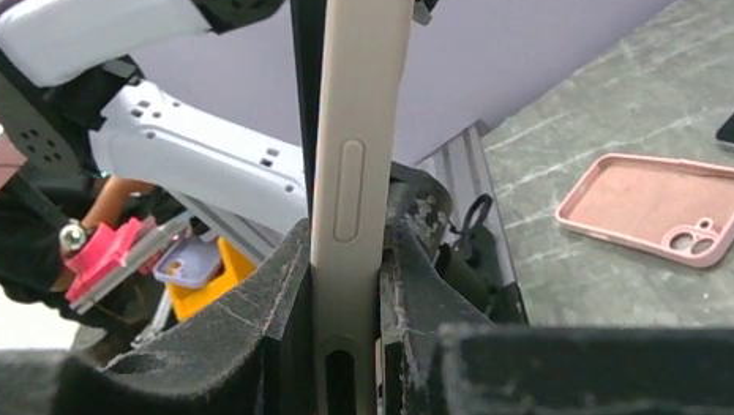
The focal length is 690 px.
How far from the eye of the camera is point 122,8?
1.271 feet

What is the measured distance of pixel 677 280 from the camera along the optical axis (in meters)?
0.44

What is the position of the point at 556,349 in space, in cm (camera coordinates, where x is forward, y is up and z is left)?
(3.5, -0.7, -1.0)

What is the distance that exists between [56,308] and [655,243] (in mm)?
1476

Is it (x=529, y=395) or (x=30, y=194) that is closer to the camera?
(x=529, y=395)

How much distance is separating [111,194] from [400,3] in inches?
59.12

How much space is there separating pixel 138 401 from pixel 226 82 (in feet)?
2.43

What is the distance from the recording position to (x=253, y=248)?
829mm

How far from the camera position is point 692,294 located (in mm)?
426

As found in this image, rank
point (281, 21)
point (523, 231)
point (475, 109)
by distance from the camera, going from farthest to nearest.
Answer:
1. point (475, 109)
2. point (281, 21)
3. point (523, 231)

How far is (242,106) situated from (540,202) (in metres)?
0.36

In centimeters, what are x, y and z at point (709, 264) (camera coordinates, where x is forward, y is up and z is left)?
(42.7, -3.5, -21.5)

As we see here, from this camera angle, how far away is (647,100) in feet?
1.94

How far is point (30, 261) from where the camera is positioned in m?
1.44

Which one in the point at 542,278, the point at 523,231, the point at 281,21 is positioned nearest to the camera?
the point at 542,278

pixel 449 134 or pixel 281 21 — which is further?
pixel 449 134

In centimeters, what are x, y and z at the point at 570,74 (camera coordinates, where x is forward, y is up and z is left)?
(71.4, 14.1, -21.6)

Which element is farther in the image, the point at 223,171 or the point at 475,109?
the point at 475,109

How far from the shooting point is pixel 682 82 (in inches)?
22.53

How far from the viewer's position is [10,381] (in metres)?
0.03

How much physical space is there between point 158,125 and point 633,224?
0.35m

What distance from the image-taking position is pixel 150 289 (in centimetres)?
140.9

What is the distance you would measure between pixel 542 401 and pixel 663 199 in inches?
19.82
